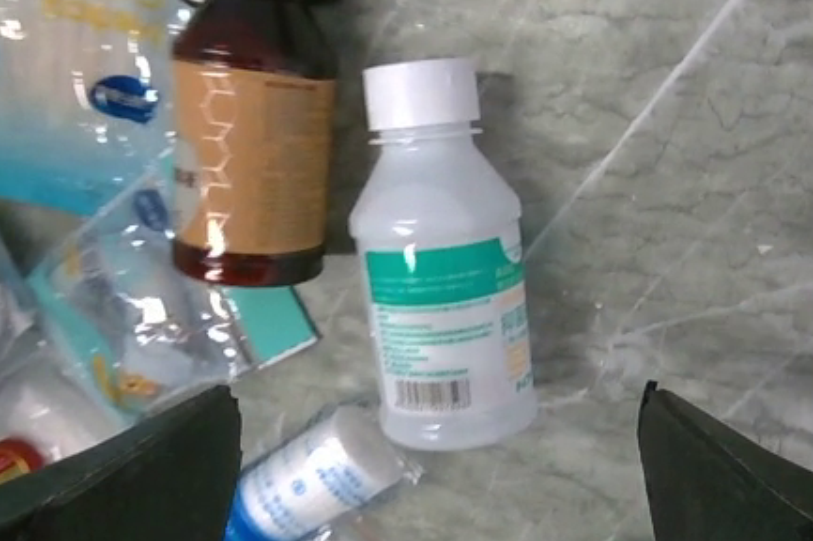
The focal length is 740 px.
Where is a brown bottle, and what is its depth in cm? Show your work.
Position in the image: (256, 70)
Endpoints: (175, 90), (333, 90)
Span in the image = 333 − 175 = 158 px
Real span ≈ 4.1 cm
Depth = focal length × real span / span in the image = 740 × 4.1 / 158 = 19.2 cm
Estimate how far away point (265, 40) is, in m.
0.189
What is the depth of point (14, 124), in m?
0.251
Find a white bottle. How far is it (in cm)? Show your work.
Position in the image: (436, 231)
Endpoints: (420, 63), (455, 448)
Span in the image = √((455 − 420)² + (448 − 63)²) = 387 px
Real span ≈ 9.8 cm
Depth = focal length × real span / span in the image = 740 × 9.8 / 387 = 18.7 cm
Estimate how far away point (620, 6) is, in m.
0.194
